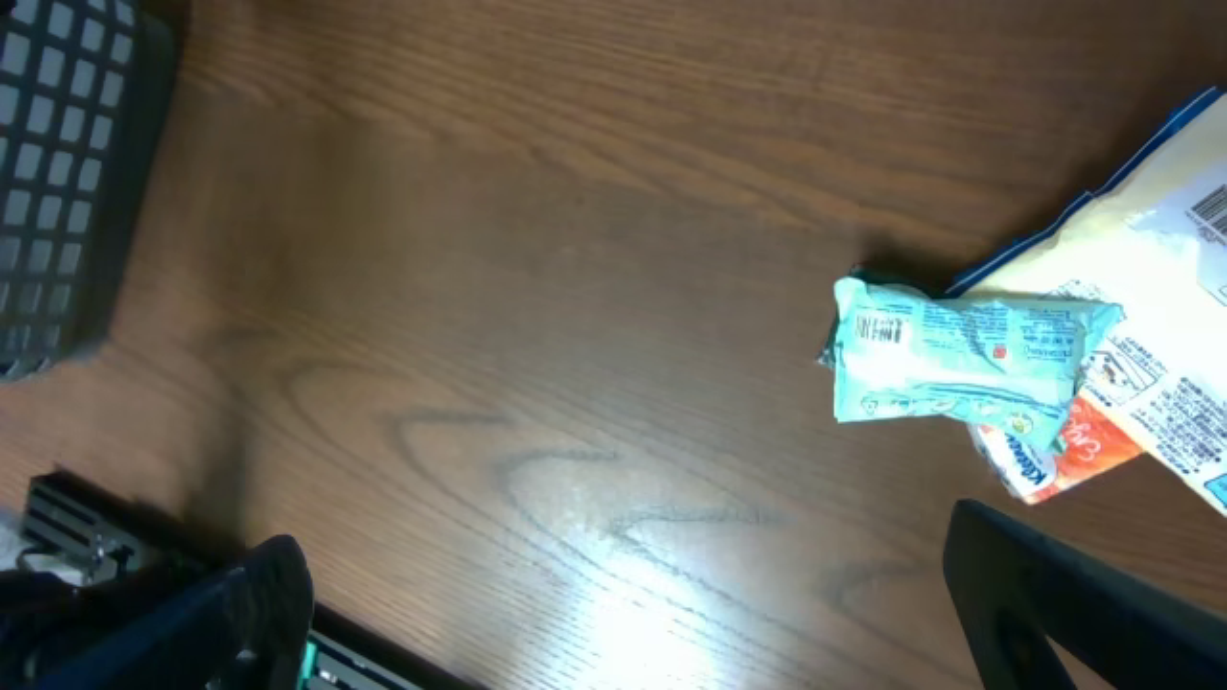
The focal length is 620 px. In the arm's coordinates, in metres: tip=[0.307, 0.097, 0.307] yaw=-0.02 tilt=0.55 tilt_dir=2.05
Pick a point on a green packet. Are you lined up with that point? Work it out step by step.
Green packet: at (972, 357)
Going straight down, the gripper lands at: (751, 422)
Gap right in the picture ≈ 0.112 m
Gap up in the picture ≈ 0.040 m
Picture right, in the arm's axes = (cos(yaw), sin(yaw)) = (cos(-0.02), sin(-0.02)) = (1.000, -0.020)
Picture up, in the arm's axes = (-sin(yaw), cos(yaw)) = (0.020, 1.000)
Move = gap right * picture right + gap up * picture up = 0.112 * (1.000, -0.020) + 0.040 * (0.020, 1.000) = (0.113, 0.038) m
New position = tip + move = (0.307, 0.097) + (0.113, 0.038) = (0.420, 0.135) m
Length of the move = sqrt(0.113^2 + 0.038^2) = 0.119 m
Lined up (within 0.02 m)? 0.119 >= 0.02, so no
